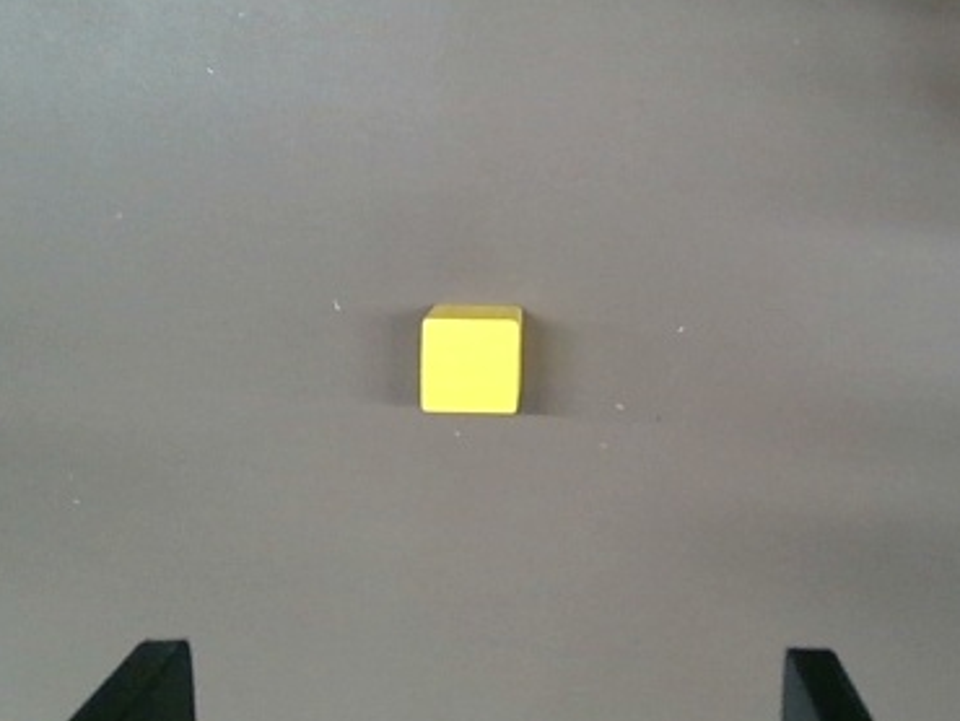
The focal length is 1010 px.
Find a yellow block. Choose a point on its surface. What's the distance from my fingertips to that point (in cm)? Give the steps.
Where the fingertips would meet: pixel (498, 673), depth ≈ 16.4 cm
Yellow block: pixel (473, 356), depth ≈ 51.7 cm
Forward = object depth - fingertip depth = 51.7 - 16.4 = 35.3 cm
Right of the fingertips ≈ -3.6 cm
Down from the fingertips ≈ -3.5 cm
Total distance = sqrt(forward^2 + right^2 + down^2) = sqrt(35.3^2 + (-3.6)^2 + (-3.5)^2) = 35.7 cm
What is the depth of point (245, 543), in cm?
58.5
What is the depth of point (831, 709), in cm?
12.6
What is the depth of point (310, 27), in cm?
54.0
